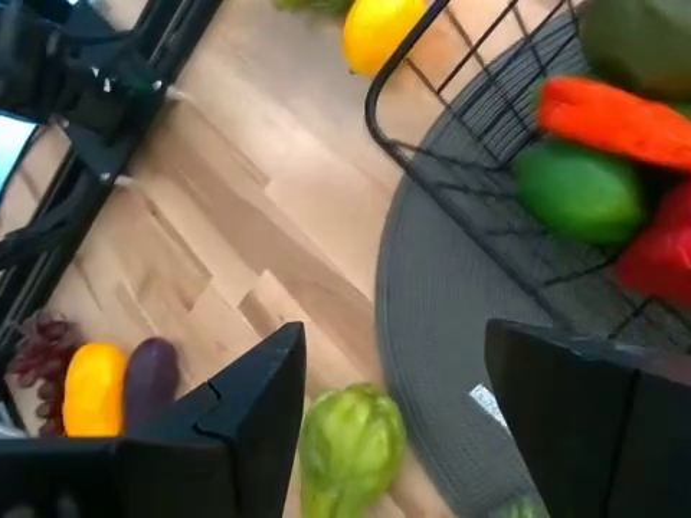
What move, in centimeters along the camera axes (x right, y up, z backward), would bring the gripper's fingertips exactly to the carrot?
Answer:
(10.0, 8.8, -10.8)
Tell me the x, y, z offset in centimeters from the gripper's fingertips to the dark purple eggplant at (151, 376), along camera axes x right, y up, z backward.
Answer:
(-18.1, -7.9, -28.2)
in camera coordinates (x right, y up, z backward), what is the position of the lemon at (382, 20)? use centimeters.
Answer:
(1.8, 16.2, -31.4)
